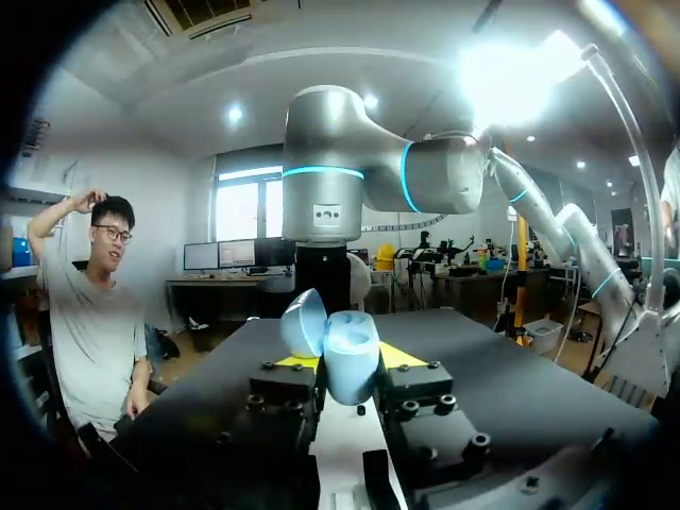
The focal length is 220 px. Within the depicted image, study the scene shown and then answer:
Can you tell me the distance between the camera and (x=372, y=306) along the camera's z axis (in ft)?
8.335

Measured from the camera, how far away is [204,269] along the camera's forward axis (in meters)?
2.321

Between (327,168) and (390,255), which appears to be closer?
(327,168)

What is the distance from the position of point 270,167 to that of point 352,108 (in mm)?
3085

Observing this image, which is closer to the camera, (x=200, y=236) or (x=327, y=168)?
(x=327, y=168)

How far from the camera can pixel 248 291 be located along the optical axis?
2.674m

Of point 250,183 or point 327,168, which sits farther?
point 250,183

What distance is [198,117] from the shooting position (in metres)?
1.721

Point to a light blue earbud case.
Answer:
[342, 356]

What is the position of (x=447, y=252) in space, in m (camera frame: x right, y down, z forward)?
(0.829, -0.065, 1.771)

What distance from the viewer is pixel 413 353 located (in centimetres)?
41.4

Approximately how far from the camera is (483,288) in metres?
1.441

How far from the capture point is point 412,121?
2.369 metres

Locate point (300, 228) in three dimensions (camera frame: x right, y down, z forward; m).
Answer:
(-0.051, -0.032, 0.226)

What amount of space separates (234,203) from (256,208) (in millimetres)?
385

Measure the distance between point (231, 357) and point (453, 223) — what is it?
302.9cm

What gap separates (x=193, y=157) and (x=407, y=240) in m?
3.331

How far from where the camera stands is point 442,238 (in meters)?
2.826
